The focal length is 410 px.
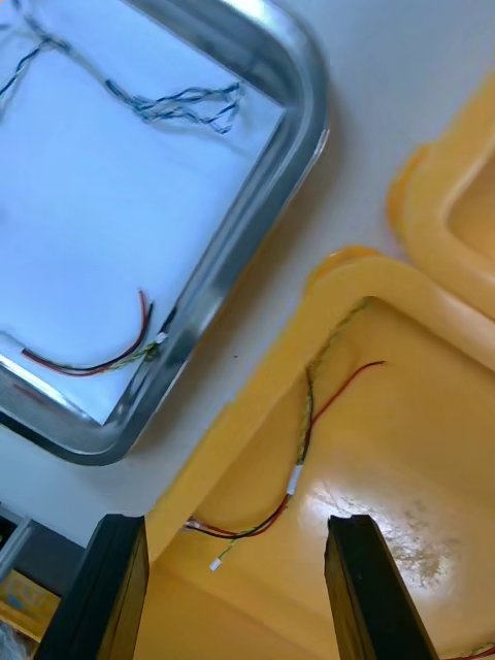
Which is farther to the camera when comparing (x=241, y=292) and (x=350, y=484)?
(x=350, y=484)

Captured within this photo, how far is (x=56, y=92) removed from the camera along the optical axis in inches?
7.92

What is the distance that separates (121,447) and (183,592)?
0.499ft

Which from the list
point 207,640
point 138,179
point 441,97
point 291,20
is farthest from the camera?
point 207,640

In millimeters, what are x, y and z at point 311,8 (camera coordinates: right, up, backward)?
(32, 141, -177)

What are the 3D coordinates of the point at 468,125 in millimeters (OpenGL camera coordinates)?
(72, 64, -126)

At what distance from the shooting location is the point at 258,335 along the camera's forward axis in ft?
0.770

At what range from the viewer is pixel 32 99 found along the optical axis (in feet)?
0.669

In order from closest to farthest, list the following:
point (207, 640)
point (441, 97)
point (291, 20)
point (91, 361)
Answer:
1. point (291, 20)
2. point (441, 97)
3. point (91, 361)
4. point (207, 640)

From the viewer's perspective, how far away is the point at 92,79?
0.197 meters

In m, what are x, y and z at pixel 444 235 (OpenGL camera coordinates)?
(0.071, 0.032, -0.139)

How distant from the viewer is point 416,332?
0.219 meters

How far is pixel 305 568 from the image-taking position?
291mm

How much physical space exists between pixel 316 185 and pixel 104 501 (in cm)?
26.3

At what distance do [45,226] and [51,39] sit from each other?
0.090m

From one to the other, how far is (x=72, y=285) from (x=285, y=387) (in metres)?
0.144

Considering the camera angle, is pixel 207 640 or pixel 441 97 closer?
pixel 441 97

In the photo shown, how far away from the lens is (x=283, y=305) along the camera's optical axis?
0.226 m

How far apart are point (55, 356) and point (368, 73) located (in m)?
0.232

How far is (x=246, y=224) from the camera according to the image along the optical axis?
0.598 feet

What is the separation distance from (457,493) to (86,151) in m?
0.292

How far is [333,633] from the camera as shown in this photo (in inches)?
12.24
